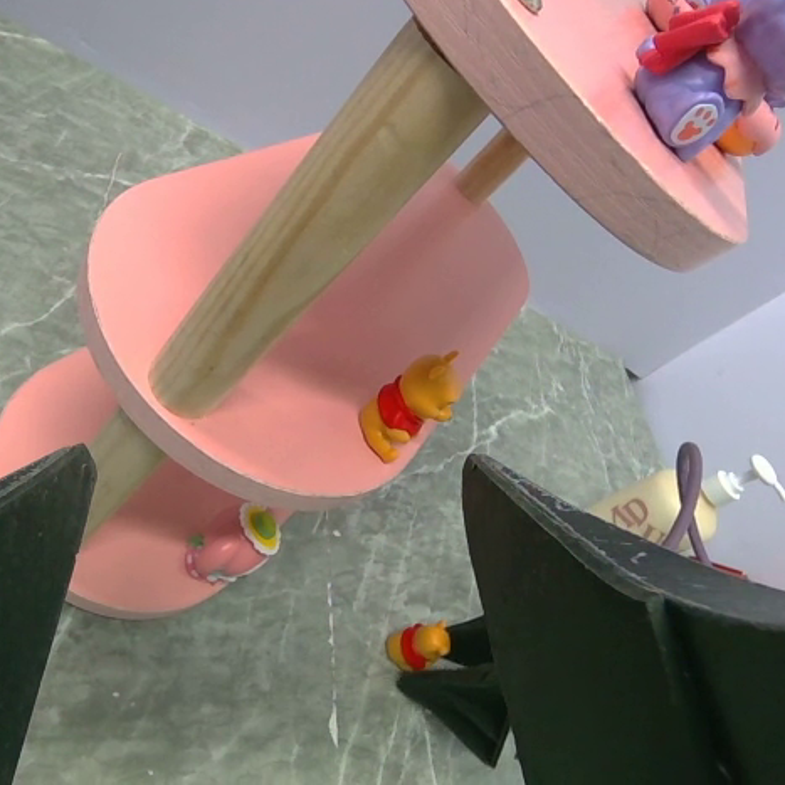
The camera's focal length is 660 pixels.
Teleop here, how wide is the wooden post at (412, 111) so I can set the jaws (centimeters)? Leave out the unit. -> 2.8
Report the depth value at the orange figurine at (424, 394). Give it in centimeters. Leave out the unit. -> 27.5
